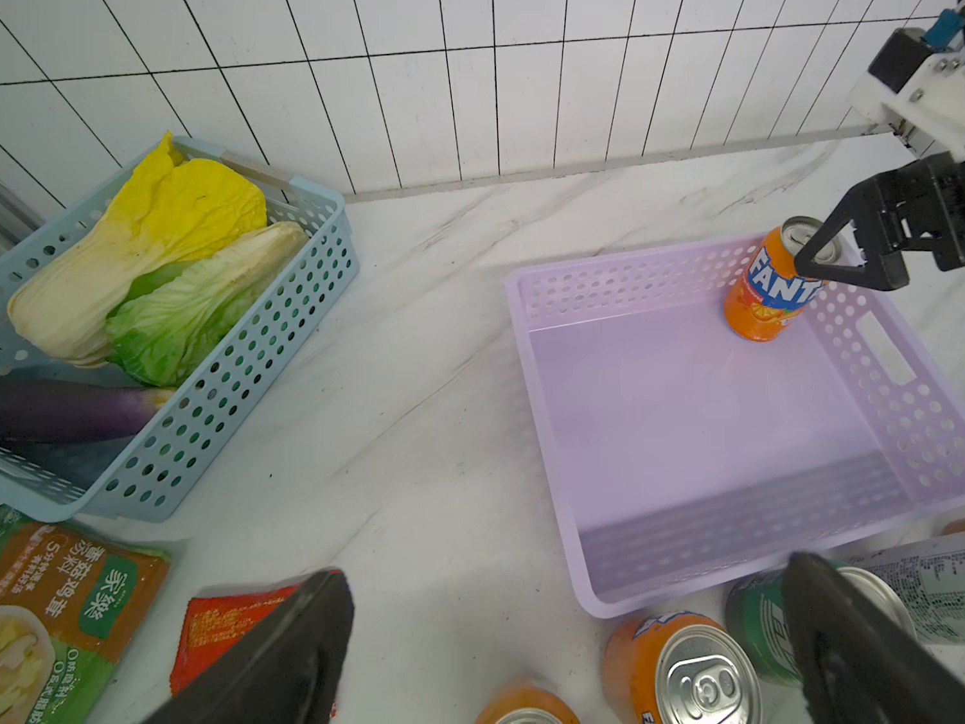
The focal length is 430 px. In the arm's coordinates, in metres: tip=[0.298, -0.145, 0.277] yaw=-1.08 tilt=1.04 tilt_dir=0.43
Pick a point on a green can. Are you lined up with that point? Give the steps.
Green can: pixel (753, 620)
Where the gripper would land if it went straight down: (507, 620)
Error right in the picture ~ 0.158 m
Error up in the picture ~ -0.002 m
Picture right, in the arm's axes = (cos(yaw), sin(yaw)) = (cos(-1.08), sin(-1.08)) = (0.471, -0.882)
Picture up, in the arm's axes = (-sin(yaw), cos(yaw)) = (0.882, 0.471)
Move = error right * picture right + error up * picture up = 0.158 * (0.471, -0.882) + (-0.002) * (0.882, 0.471) = (0.073, -0.140) m
New position = tip + move = (0.298, -0.145) + (0.073, -0.140) = (0.371, -0.285) m
Length of the move = sqrt(0.073**2 + (-0.140)**2) = 0.158 m
Lined up (within 0.02 m)? 0.158 >= 0.02, so no
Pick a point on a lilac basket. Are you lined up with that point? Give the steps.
Lilac basket: pixel (723, 449)
Where the gripper would land if it went straight down: (507, 620)
Error right in the picture ~ 0.189 m
Error up in the picture ~ 0.123 m
Picture right, in the arm's axes = (cos(yaw), sin(yaw)) = (cos(-1.08), sin(-1.08)) = (0.471, -0.882)
Picture up, in the arm's axes = (-sin(yaw), cos(yaw)) = (0.882, 0.471)
Move = error right * picture right + error up * picture up = 0.189 * (0.471, -0.882) + 0.123 * (0.882, 0.471) = (0.198, -0.109) m
New position = tip + move = (0.298, -0.145) + (0.198, -0.109) = (0.496, -0.254) m
Length of the move = sqrt(0.198**2 + (-0.109)**2) = 0.226 m
Lined up (within 0.02 m)? 0.226 >= 0.02, so no
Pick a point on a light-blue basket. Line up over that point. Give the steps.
Light-blue basket: pixel (132, 476)
Where the gripper would land if it went straight down: (507, 620)
Error right in the picture ~ -0.257 m
Error up in the picture ~ 0.076 m
Picture right, in the arm's axes = (cos(yaw), sin(yaw)) = (cos(-1.08), sin(-1.08)) = (0.471, -0.882)
Picture up, in the arm's axes = (-sin(yaw), cos(yaw)) = (0.882, 0.471)
Move = error right * picture right + error up * picture up = -0.257 * (0.471, -0.882) + 0.076 * (0.882, 0.471) = (-0.054, 0.262) m
New position = tip + move = (0.298, -0.145) + (-0.054, 0.262) = (0.244, 0.117) m
Length of the move = sqrt((-0.054)**2 + 0.262**2) = 0.268 m
Already lined up (within 0.02 m)? 0.268 >= 0.02, so no
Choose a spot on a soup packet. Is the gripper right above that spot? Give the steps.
Soup packet: pixel (47, 583)
Where the gripper would land if it went straight down: (507, 620)
Error right in the picture ~ -0.315 m
Error up in the picture ~ 0.020 m
Picture right, in the arm's axes = (cos(yaw), sin(yaw)) = (cos(-1.08), sin(-1.08)) = (0.471, -0.882)
Picture up, in the arm's axes = (-sin(yaw), cos(yaw)) = (0.882, 0.471)
Move = error right * picture right + error up * picture up = -0.315 * (0.471, -0.882) + 0.020 * (0.882, 0.471) = (-0.131, 0.287) m
New position = tip + move = (0.298, -0.145) + (-0.131, 0.287) = (0.167, 0.142) m
Length of the move = sqrt((-0.131)**2 + 0.287**2) = 0.315 m
Lined up (within 0.02 m)? 0.315 >= 0.02, so no
